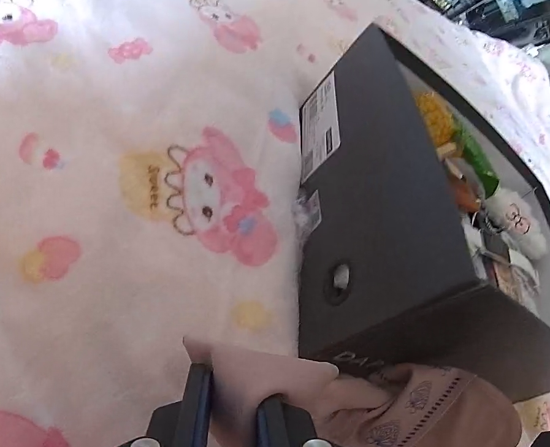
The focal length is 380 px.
[INFO] depth at the cloth at (425, 412): 6.9 inches.
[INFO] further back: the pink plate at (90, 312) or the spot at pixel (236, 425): No pink plate in this image.
